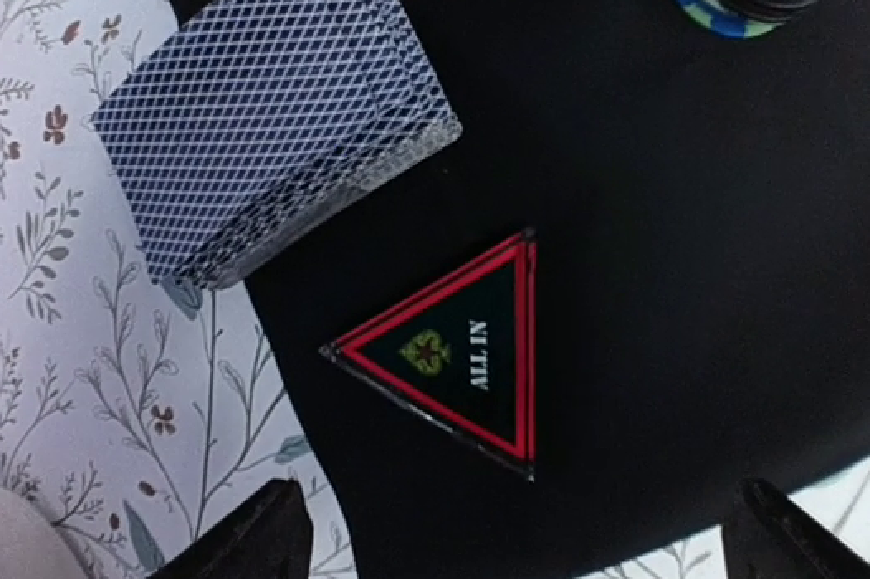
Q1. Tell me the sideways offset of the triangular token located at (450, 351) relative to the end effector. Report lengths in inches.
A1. left 0.7 in

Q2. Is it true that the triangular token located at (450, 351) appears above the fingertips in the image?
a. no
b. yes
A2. b. yes

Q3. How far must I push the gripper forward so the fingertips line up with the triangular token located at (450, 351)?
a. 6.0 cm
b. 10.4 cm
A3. a. 6.0 cm

